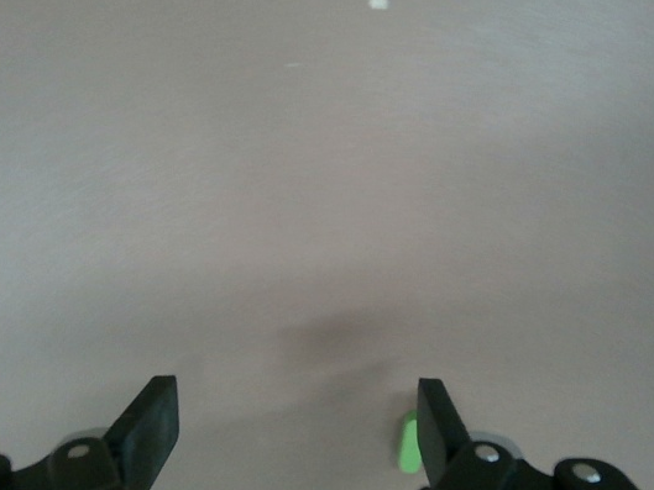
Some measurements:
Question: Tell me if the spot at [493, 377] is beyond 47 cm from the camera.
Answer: nope

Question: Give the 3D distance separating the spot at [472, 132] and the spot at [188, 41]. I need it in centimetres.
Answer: 11.7 cm

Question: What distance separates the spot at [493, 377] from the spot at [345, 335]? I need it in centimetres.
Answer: 6.3 cm

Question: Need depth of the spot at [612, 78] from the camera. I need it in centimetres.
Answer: 17.7 cm

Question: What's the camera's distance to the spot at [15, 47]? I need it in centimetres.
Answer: 19.1 cm

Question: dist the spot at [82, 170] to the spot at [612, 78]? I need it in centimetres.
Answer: 21.2 cm

